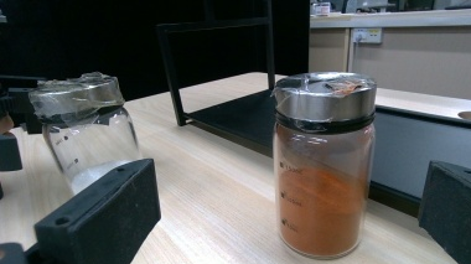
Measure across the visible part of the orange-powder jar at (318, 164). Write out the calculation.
Actual size ≈ 6.4 cm
Endpoints: (273, 164), (371, 166)
Size in the image = √((371 − 273)² + (166 − 164)²) = 98 px
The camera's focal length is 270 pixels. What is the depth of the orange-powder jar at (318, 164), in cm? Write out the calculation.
Distance from the camera = focal length × actual size / size in the image = 270 × 6.4 / 98 = 17.6 cm
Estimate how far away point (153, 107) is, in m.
0.548
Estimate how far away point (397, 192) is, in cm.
22.1
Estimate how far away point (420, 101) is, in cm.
47.0
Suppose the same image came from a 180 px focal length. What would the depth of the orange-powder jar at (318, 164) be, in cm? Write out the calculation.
Distance from the camera = focal length × actual size / size in the image = 180 × 6.4 / 98 = 11.8 cm
